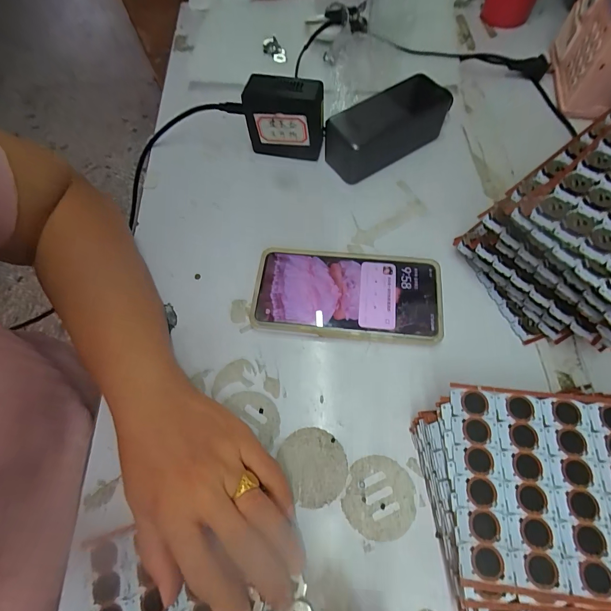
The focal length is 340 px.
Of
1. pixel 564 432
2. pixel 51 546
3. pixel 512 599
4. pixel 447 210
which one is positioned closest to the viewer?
pixel 512 599

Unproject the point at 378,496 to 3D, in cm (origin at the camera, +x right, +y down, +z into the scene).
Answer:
(5.4, 14.0, 25.2)

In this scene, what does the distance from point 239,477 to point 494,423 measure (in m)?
0.174

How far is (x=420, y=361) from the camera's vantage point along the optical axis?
29.2cm

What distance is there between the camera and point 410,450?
0.264 meters

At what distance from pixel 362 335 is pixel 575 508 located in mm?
174

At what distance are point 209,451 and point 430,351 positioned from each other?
0.194 metres

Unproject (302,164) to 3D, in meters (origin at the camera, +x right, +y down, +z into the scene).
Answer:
(-0.003, -0.162, 0.395)

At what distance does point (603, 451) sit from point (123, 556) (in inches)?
13.13

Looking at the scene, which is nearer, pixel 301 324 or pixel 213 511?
pixel 213 511

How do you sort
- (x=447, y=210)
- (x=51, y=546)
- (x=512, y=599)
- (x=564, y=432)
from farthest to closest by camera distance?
1. (x=447, y=210)
2. (x=51, y=546)
3. (x=564, y=432)
4. (x=512, y=599)

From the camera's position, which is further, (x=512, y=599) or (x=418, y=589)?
(x=418, y=589)

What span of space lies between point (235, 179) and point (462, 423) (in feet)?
1.166

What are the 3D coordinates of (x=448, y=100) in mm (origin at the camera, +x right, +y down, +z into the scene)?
(157, -226, 377)

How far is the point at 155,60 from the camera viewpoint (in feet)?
2.047

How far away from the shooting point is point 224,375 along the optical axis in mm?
293

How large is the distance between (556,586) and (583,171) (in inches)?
10.62

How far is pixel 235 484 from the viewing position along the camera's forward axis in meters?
0.221

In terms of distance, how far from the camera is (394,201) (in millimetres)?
372

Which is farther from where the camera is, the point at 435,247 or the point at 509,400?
the point at 435,247

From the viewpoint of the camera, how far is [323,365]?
292mm

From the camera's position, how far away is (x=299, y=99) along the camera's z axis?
1.067 feet

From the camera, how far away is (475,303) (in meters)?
0.315
